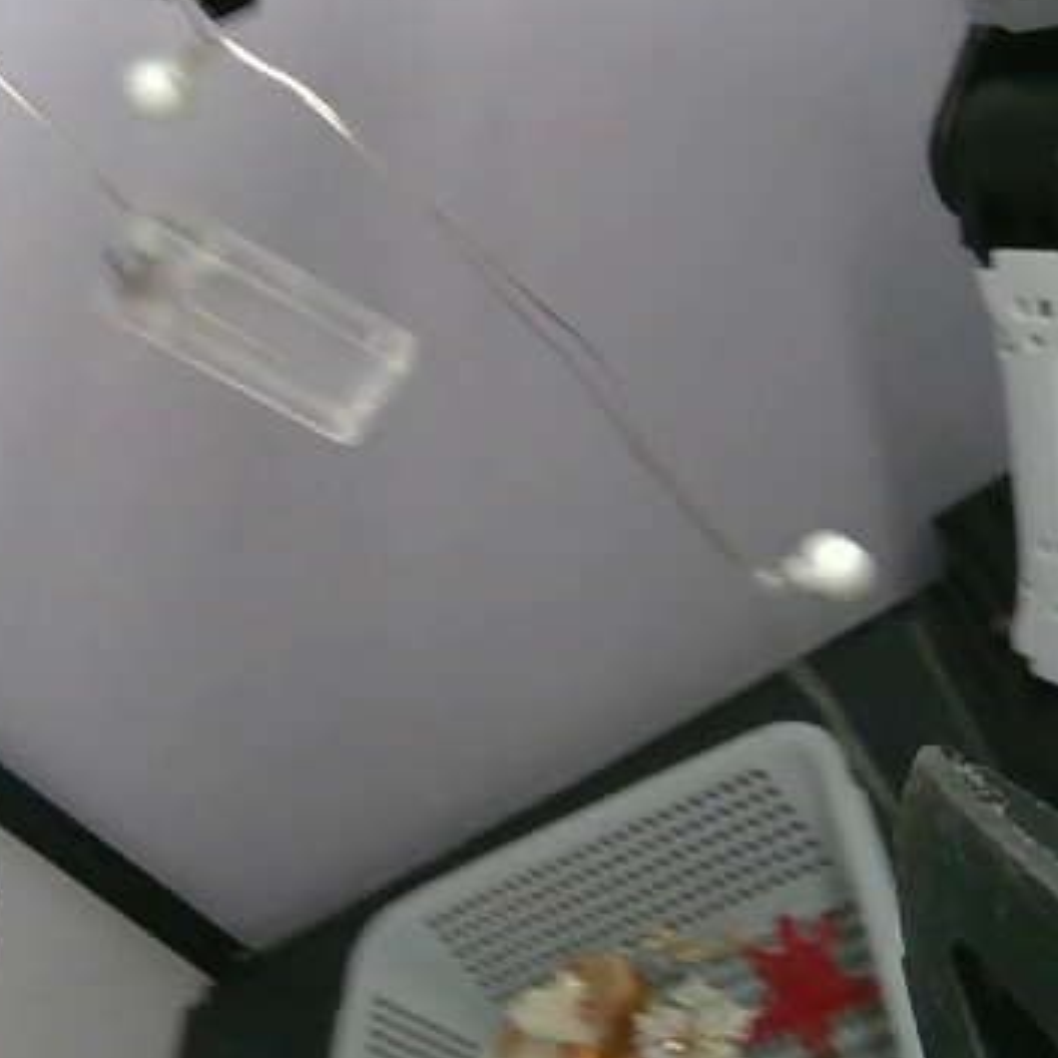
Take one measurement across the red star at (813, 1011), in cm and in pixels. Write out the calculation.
Actual span ~ 5.8 cm
Endpoints: (809, 940), (816, 1051)
Span in the image = sqrt((816 - 809)**2 + (1051 - 940)**2) = 111 px
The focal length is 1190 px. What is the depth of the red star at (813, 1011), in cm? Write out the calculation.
Distance = focal length * actual span / span in the image = 1190 * 5.8 / 111 = 62.2 cm
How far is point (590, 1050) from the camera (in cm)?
69.3
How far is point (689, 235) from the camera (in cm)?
75.3
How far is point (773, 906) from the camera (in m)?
0.699
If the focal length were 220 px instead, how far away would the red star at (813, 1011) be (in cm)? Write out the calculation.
Distance = focal length * actual span / span in the image = 220 * 5.8 / 111 = 11.5 cm
